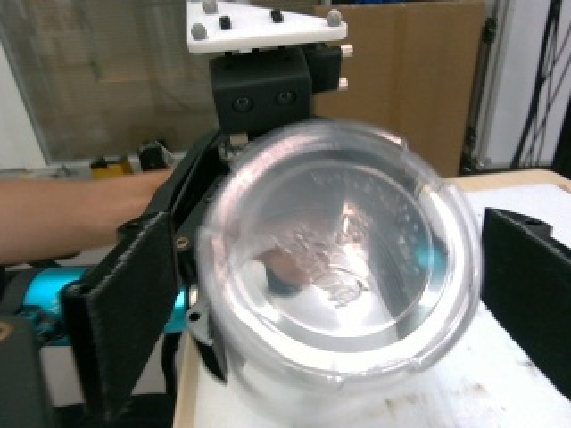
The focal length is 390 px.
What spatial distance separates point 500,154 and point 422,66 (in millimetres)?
607

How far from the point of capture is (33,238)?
0.341 metres

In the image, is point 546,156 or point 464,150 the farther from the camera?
point 464,150

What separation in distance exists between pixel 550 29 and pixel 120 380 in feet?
4.655

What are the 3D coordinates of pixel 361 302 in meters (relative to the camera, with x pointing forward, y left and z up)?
(0.117, -0.023, -0.027)

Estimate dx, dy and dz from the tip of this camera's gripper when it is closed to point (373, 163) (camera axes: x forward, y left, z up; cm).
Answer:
(1.7, -2.1, 2.3)

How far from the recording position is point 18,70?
2445 mm

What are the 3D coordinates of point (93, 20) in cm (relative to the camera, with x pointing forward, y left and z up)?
(235.5, 117.3, 118.6)

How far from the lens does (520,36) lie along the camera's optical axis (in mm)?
1664

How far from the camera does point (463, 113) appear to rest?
1.830 metres

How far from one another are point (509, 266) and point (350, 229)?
4.8 centimetres

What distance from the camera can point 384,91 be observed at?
5.746ft

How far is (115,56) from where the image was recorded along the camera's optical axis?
2445mm

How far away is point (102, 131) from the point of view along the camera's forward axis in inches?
104.99

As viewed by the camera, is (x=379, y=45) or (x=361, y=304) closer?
(x=361, y=304)

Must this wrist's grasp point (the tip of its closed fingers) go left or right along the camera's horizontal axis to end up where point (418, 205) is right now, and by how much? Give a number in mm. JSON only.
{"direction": "right", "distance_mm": 33}

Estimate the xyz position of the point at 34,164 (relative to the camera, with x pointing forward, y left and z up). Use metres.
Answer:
(2.755, 1.791, 0.351)

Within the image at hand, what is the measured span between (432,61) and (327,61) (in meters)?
1.764

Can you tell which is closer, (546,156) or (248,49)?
(248,49)

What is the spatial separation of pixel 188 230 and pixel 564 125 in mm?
1459

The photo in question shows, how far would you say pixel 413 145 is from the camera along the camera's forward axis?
188.4 centimetres

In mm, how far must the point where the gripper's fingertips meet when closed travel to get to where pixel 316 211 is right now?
17

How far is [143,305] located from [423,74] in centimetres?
188.5

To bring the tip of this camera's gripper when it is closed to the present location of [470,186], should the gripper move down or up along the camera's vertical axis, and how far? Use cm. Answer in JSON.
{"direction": "up", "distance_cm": 4.9}

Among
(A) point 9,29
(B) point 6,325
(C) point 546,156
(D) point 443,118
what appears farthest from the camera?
(A) point 9,29

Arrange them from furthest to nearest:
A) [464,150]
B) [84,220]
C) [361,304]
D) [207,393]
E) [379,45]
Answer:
1. [464,150]
2. [379,45]
3. [84,220]
4. [207,393]
5. [361,304]

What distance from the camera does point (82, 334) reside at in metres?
0.064
